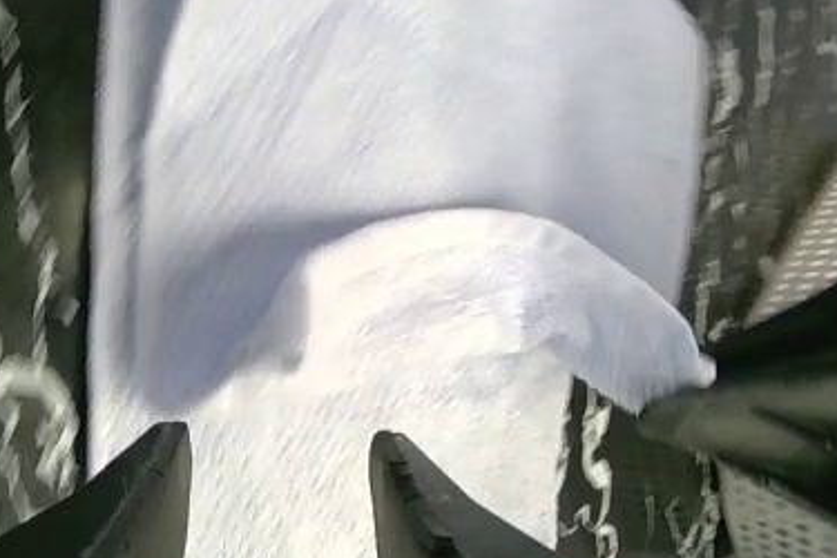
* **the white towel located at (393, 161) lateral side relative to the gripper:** Right.
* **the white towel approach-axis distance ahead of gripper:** 13.9 cm.
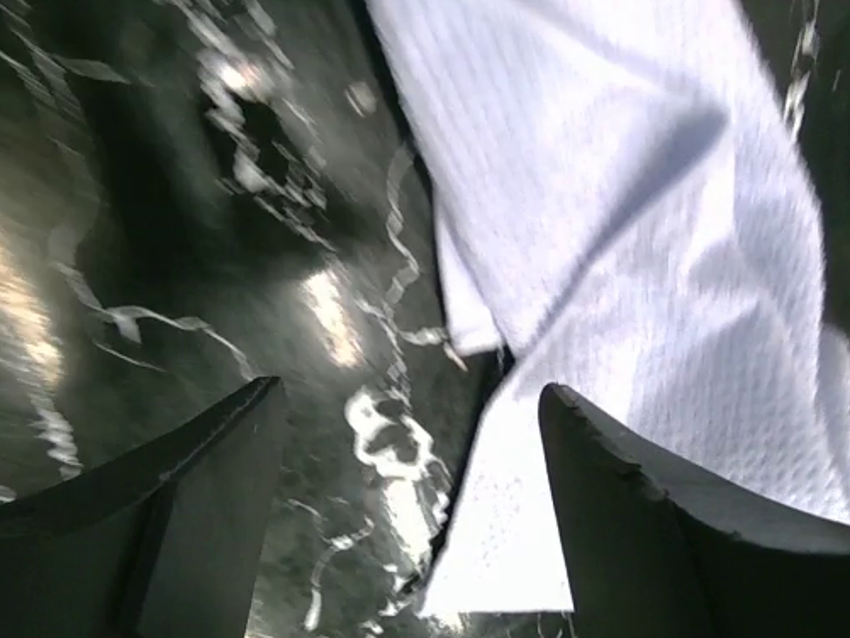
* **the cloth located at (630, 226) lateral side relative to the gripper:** Right.
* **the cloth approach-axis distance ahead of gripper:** 7.2 cm.
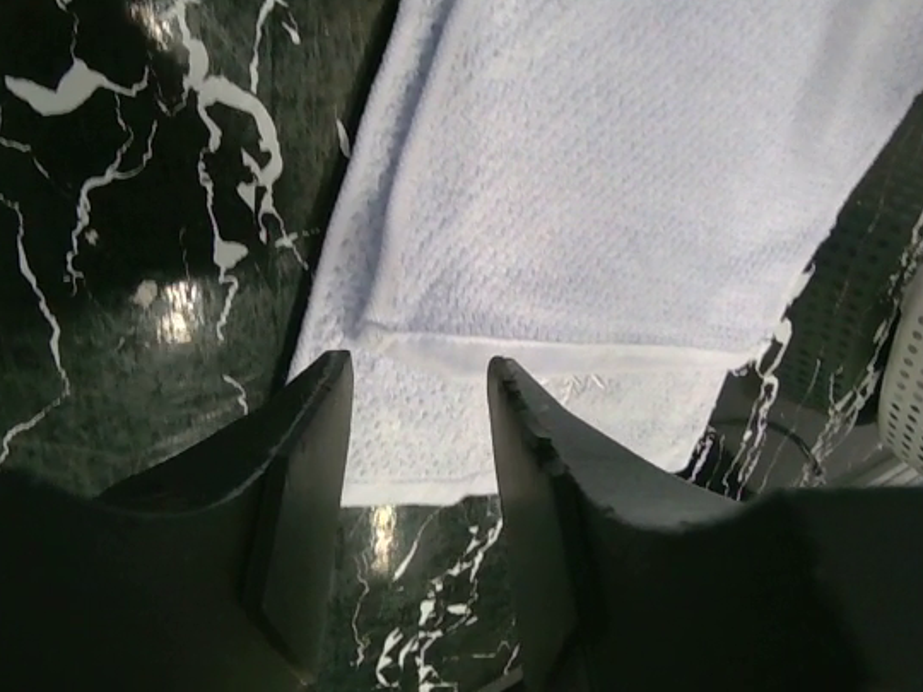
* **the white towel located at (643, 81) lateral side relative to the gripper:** Right.
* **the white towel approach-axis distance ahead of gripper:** 9.6 cm.
